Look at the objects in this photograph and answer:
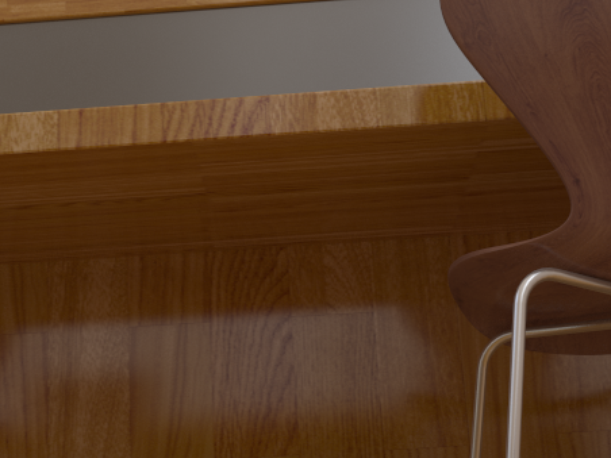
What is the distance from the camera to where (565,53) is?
1.15 metres

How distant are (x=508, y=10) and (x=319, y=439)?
733 mm

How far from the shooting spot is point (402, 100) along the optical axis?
51.9 inches

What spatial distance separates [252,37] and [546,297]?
32.5 inches

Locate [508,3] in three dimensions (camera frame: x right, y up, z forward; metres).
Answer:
(0.19, 0.22, 1.16)

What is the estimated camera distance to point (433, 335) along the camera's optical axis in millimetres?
1702

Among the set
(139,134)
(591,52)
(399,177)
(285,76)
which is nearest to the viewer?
(591,52)

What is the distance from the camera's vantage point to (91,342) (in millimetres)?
1710

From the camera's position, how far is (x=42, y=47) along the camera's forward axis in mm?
1895

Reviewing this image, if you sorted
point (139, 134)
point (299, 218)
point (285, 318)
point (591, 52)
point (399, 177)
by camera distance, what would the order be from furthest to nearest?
1. point (285, 318)
2. point (299, 218)
3. point (399, 177)
4. point (139, 134)
5. point (591, 52)

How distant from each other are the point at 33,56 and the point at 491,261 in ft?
3.26

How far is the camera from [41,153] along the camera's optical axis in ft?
4.32

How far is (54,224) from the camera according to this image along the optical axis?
1.57 meters

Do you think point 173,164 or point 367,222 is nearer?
point 173,164

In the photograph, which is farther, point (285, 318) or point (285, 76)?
point (285, 76)

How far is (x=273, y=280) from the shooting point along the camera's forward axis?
1.73 metres

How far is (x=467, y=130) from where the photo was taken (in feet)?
4.38

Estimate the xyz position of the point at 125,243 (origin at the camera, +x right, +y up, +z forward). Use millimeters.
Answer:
(-254, -21, 1678)

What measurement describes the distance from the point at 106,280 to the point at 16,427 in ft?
0.80

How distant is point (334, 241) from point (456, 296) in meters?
0.41

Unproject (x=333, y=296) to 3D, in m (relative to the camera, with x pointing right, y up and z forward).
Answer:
(0.04, -0.10, 1.72)

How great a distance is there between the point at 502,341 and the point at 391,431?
0.34m

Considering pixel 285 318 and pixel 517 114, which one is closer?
pixel 517 114
